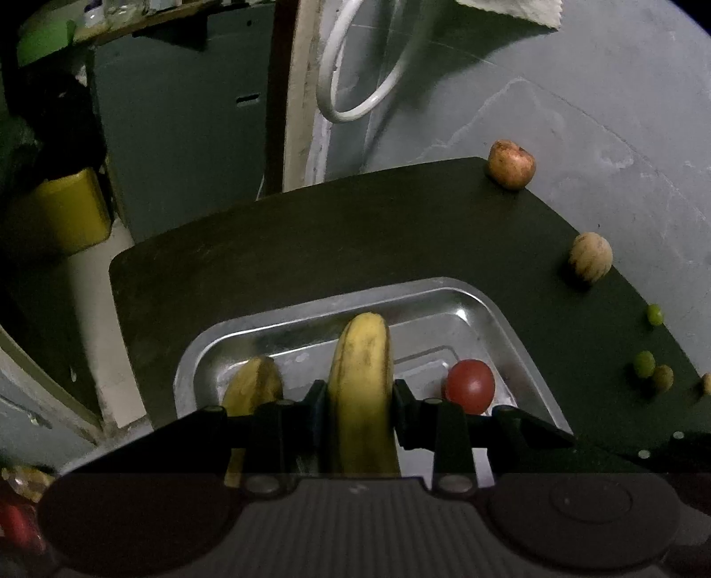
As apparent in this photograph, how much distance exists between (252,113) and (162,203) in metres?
0.363

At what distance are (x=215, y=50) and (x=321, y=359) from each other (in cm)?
82.6

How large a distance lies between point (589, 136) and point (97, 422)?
4.046 feet

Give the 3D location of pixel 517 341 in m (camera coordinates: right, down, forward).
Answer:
(0.104, 0.022, 0.199)

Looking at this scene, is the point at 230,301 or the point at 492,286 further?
the point at 492,286

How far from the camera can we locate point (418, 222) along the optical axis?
281 mm

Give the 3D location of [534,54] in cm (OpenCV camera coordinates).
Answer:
(22.2, -32.2, 28.0)

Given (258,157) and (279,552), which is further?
(258,157)

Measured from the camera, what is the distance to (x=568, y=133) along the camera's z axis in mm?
308

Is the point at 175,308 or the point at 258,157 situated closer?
the point at 175,308

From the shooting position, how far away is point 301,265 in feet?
0.740

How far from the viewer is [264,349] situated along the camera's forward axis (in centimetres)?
17.7

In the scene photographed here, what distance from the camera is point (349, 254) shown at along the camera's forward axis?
0.791 ft

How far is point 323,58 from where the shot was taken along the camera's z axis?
30.0 centimetres

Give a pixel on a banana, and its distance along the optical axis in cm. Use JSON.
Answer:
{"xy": [253, 383], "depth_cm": 13.8}

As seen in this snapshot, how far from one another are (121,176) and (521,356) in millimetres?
911

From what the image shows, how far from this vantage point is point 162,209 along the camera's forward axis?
31.50 inches

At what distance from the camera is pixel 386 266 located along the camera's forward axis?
24.1cm
